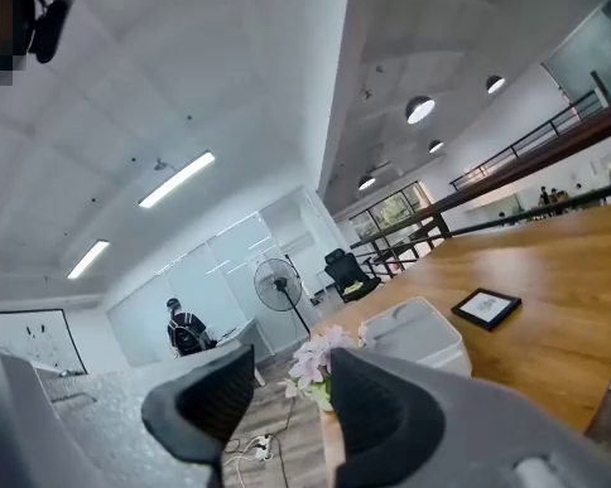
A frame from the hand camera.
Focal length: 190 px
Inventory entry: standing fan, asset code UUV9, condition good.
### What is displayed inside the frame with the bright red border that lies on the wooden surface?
The frame's border is black rather than red, and it holds a white sheet with a dark design that is not clearly legible.

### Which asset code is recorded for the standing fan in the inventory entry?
The asset code recorded for the standing fan is UUV9.

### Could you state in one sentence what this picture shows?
The picture shows a tilted, wide-angle view of an office-like room, taken from behind a dark gripper that is near some flowers and a wooden surface.

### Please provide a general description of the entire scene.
The photo shows a bright, white-walled indoor space seen at a tilt, with the dark jaws of a gripper in the foreground. A wooden surface holds a framed item and a pale plastic container, with pink flowers close by. Further back are a standing fan, a black office chair, a person near a desk, and several people beyond a railing.

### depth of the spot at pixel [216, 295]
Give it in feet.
10.2

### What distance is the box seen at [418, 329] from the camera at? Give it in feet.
1.2

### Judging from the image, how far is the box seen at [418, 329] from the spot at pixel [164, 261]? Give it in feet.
13.7

